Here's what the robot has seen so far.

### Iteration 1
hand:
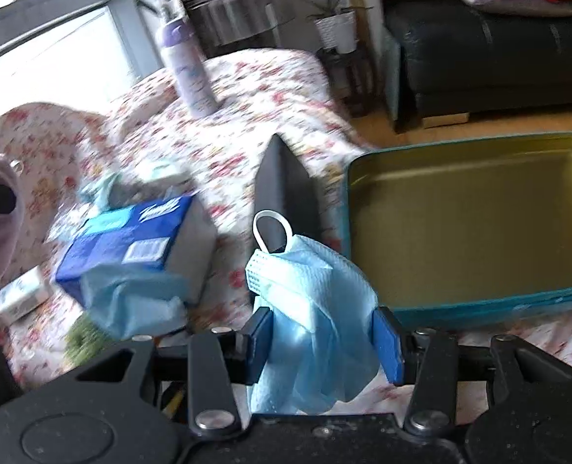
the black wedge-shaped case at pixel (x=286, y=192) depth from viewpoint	11.0 inches.
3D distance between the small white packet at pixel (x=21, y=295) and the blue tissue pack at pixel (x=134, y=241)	8.6 inches.
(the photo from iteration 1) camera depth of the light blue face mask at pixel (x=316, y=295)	5.4 inches.
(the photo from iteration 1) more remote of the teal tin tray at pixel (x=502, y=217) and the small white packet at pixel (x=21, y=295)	The small white packet.

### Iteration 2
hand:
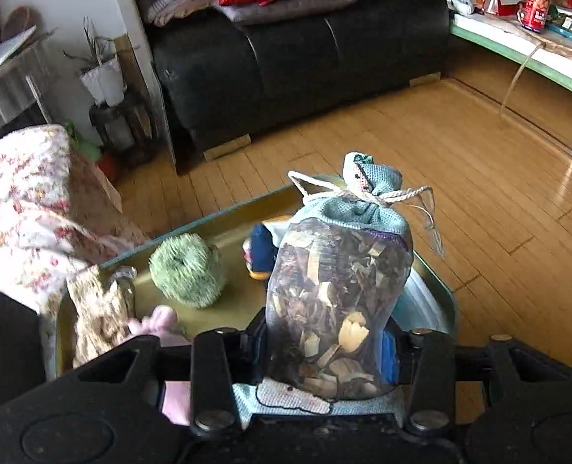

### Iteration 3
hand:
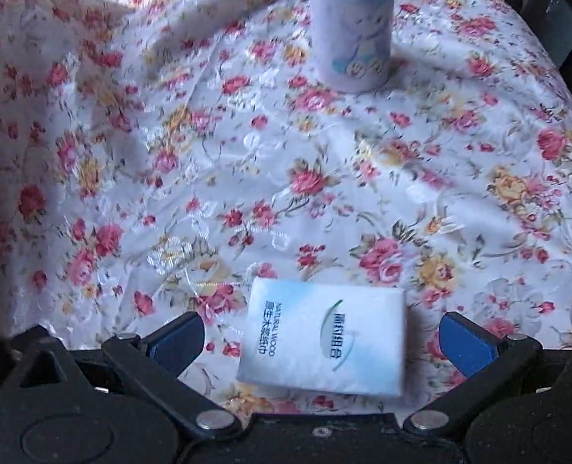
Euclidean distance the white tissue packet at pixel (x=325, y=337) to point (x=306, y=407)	1.7 inches.
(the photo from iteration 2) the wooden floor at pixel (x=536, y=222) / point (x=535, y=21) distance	23.9 inches.
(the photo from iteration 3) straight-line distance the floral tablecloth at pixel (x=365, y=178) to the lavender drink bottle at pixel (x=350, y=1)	4.5 inches.
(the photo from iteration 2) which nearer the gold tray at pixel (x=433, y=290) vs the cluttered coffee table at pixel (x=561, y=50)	The gold tray.
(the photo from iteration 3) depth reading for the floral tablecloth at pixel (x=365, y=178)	8.5 inches.
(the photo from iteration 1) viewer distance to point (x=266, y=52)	31.6 inches.
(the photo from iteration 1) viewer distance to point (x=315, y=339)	5.1 inches.
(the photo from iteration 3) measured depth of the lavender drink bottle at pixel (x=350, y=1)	7.7 inches.
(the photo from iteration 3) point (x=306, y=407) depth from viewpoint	6.3 inches.
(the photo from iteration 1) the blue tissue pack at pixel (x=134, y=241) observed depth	11.5 inches.
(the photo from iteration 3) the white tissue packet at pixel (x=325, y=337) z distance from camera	5.8 inches.
